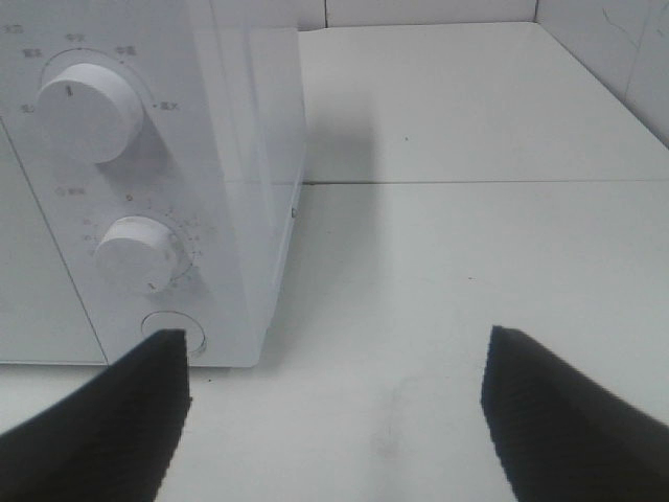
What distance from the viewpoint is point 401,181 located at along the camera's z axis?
21.36 inches

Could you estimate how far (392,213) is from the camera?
49.2 cm

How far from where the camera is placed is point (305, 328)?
1.216ft

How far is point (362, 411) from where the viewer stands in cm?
31.1

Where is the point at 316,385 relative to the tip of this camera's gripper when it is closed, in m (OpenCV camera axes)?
(-0.012, 0.066, 0.208)

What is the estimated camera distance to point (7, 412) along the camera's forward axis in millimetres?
319

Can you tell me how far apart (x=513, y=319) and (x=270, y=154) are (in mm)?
206

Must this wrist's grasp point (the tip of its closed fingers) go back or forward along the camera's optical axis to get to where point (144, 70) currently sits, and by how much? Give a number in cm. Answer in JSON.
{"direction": "forward", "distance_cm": 9.6}

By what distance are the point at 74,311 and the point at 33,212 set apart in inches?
2.61

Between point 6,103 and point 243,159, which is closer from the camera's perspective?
point 6,103

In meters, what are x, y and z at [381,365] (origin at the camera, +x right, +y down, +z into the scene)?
(0.030, 0.088, 0.340)

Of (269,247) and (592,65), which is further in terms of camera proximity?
(592,65)

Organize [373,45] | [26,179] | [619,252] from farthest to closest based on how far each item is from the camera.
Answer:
[373,45]
[619,252]
[26,179]

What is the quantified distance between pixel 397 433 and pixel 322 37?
2.843 feet

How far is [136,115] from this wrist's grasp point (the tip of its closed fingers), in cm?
15.3

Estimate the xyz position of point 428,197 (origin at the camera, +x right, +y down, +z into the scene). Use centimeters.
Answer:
(9.2, -3.3, 51.6)

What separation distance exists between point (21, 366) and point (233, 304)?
0.17 metres

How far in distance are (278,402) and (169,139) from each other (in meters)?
0.17

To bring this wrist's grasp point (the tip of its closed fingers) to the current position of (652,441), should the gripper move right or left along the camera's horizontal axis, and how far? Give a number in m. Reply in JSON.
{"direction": "right", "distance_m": 0.044}

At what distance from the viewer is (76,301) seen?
0.966 feet

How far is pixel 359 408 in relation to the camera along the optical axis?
314 millimetres

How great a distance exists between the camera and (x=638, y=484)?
65 millimetres

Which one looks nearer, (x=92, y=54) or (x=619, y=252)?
(x=92, y=54)

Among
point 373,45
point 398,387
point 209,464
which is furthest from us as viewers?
point 373,45

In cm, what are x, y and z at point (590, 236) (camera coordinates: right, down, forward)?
(21.9, 0.6, 45.3)

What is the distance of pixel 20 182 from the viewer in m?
0.25

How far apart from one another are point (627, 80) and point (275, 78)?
19.57 inches
